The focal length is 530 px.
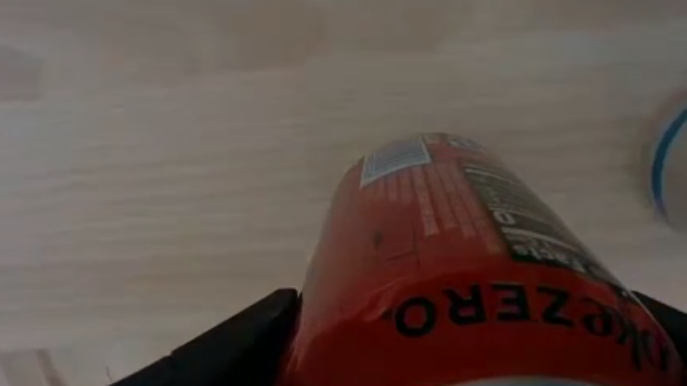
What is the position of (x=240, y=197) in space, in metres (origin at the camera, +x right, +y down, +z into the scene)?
(-0.035, 0.002, 0.189)

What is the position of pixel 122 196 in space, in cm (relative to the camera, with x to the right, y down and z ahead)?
(-7.6, 0.2, 19.3)

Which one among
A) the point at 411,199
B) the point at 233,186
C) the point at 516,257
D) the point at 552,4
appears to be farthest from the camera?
the point at 233,186

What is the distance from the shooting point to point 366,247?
86mm

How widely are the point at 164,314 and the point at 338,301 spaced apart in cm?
14.8

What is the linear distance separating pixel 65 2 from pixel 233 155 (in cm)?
6.8

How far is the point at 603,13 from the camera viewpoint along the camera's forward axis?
162mm

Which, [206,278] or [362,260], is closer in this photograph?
[362,260]

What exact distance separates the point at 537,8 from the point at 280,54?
0.275 feet

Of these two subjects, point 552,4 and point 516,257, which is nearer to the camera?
point 516,257

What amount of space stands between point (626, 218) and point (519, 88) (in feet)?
0.199

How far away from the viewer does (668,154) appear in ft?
0.500

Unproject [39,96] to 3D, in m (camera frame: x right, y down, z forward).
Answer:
(-0.098, -0.031, 0.187)

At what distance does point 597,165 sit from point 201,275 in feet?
0.481

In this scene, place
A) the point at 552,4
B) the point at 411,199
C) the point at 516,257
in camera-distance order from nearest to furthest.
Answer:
the point at 516,257
the point at 411,199
the point at 552,4

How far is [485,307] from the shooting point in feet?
0.201

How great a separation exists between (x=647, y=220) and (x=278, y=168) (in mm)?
131

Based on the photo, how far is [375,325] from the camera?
65 millimetres

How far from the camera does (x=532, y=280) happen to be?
64 millimetres

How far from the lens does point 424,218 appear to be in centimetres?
8.6

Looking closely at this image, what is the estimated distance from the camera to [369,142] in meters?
0.180

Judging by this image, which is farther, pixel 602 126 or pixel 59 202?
pixel 59 202

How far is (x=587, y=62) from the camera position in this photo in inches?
6.53
